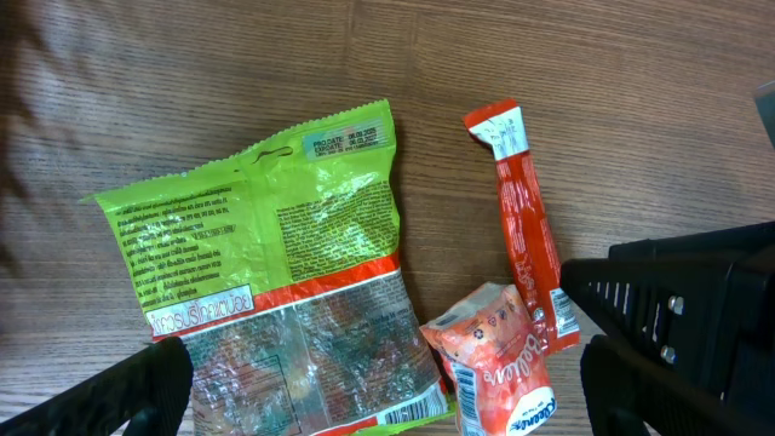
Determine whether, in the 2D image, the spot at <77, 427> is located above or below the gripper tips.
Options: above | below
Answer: below
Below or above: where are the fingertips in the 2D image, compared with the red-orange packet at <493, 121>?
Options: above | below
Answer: below
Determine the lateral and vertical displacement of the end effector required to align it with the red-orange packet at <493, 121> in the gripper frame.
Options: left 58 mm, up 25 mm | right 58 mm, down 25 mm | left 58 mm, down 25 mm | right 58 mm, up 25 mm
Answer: right 58 mm, up 25 mm
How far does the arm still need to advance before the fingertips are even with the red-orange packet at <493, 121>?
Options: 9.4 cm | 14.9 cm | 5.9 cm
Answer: 14.9 cm
